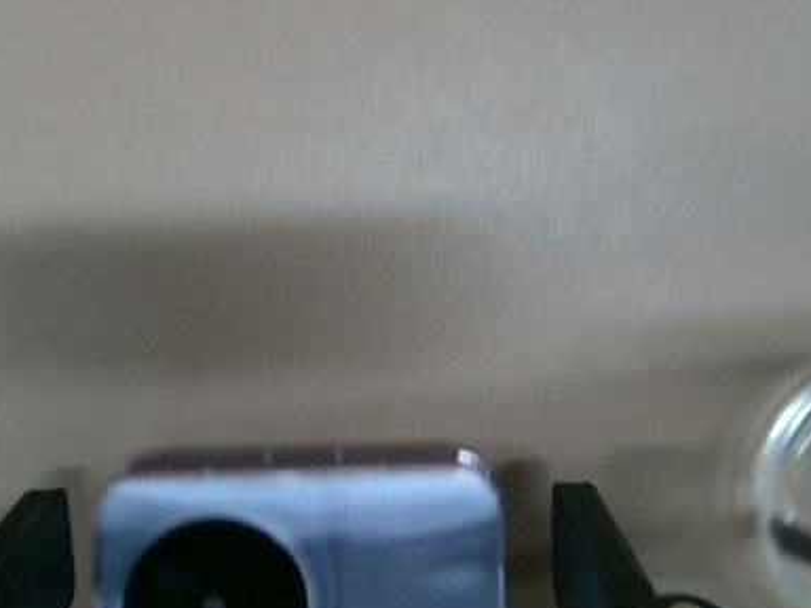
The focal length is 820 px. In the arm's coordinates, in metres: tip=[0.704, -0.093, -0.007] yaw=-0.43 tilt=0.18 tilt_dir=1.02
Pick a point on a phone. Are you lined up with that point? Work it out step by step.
Phone: at (298, 581)
Going straight down, the gripper lands at: (312, 501)
Offset right in the picture: about -0.003 m
Offset up in the picture: about -0.009 m
Picture right, in the arm's axes = (cos(yaw), sin(yaw)) = (cos(-0.43), sin(-0.43)) = (0.909, -0.417)
Picture up, in the arm's axes = (-sin(yaw), cos(yaw)) = (0.417, 0.909)
Move = offset right * picture right + offset up * picture up = -0.003 * (0.909, -0.417) + (-0.009) * (0.417, 0.909) = (-0.006, -0.007) m
New position = tip + move = (0.704, -0.093) + (-0.006, -0.007) = (0.698, -0.100) m
Distance to move = sqrt((-0.006)^2 + (-0.007)^2) = 0.009 m
Lined up (within 0.02 m)? 0.009 < 0.02, so yes
